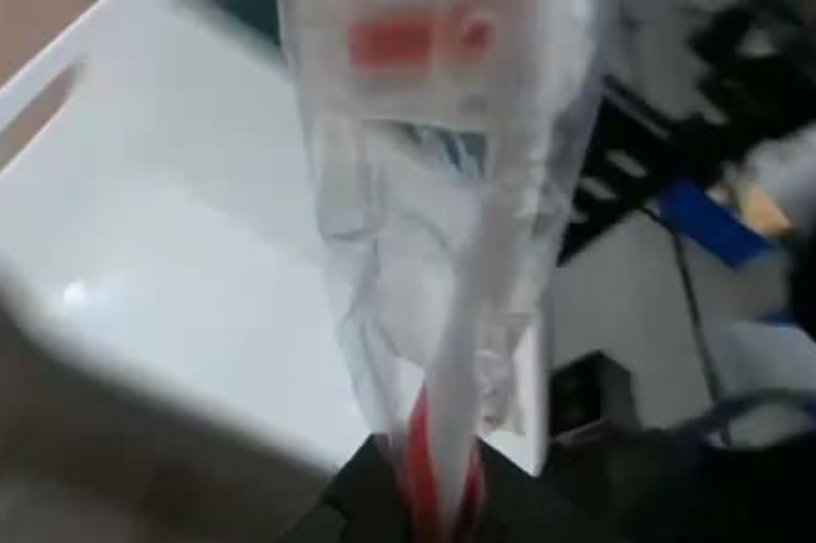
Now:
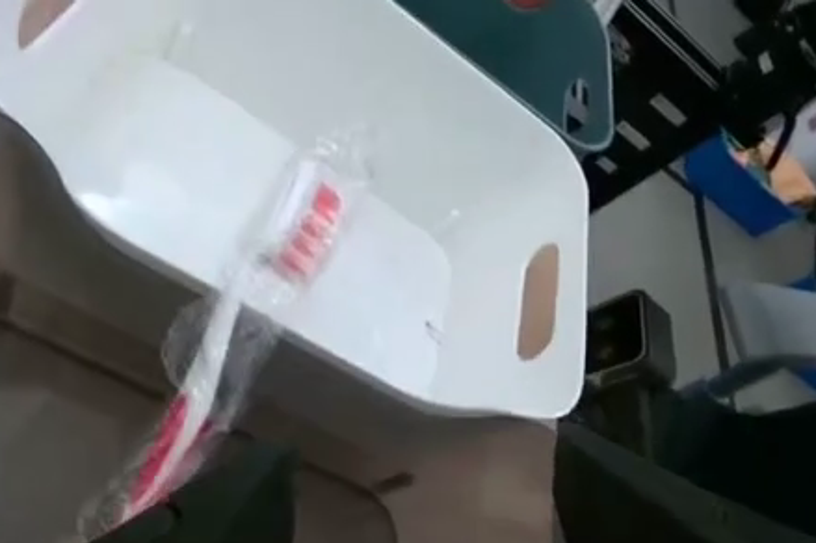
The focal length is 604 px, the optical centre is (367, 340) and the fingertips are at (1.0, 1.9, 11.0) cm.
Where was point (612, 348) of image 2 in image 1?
[580, 409]
